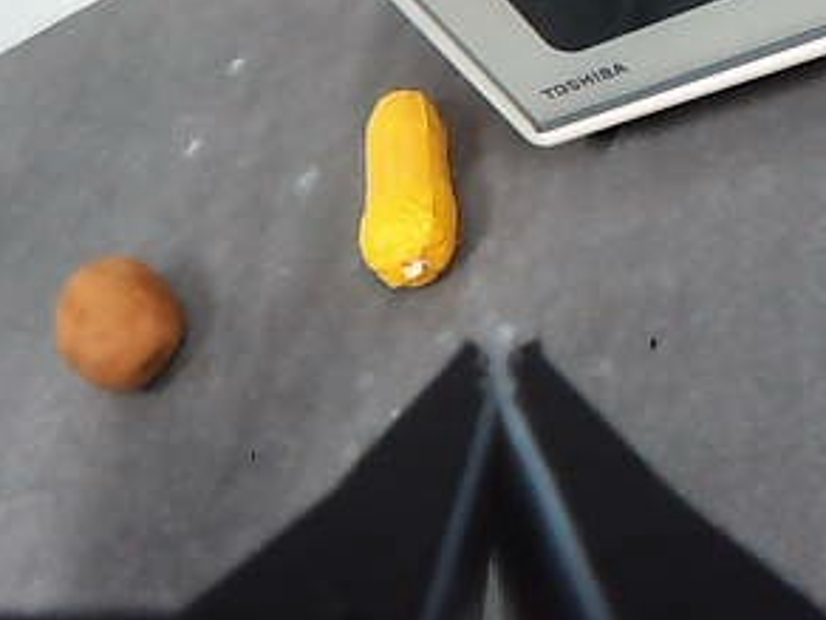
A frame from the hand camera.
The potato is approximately 7.4 cm in width.
